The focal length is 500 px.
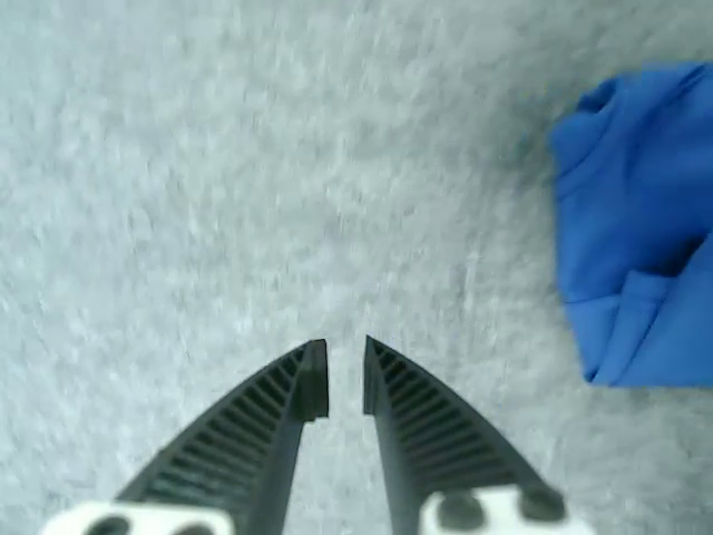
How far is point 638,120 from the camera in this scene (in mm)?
204

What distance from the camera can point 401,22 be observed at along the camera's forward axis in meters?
0.233

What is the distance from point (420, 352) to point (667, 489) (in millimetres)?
133

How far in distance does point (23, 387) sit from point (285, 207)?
0.188 meters

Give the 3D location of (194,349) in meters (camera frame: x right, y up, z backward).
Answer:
(-0.086, -0.043, -0.271)

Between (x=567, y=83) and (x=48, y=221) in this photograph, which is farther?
(x=48, y=221)

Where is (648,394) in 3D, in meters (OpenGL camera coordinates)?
(0.138, -0.059, -0.237)

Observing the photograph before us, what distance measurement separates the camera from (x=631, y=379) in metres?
0.221

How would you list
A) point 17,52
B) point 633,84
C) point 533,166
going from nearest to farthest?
point 633,84 → point 533,166 → point 17,52

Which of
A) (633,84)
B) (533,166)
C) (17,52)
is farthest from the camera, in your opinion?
(17,52)

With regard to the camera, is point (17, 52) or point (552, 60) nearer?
point (552, 60)

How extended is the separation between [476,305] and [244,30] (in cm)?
17.5

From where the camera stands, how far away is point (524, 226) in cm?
23.6

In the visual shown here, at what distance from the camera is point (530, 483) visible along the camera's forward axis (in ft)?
0.270

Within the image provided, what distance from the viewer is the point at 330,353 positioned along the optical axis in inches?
10.22

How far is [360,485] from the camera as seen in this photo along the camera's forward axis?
0.267 m

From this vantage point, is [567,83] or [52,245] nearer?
[567,83]

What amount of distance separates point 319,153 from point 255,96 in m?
0.042

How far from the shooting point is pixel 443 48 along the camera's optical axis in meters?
0.231

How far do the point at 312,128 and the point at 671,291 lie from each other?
0.574 ft

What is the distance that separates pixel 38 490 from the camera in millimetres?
298

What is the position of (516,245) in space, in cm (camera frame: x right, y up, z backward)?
(7.6, 1.1, -23.8)

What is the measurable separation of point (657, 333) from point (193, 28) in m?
0.256
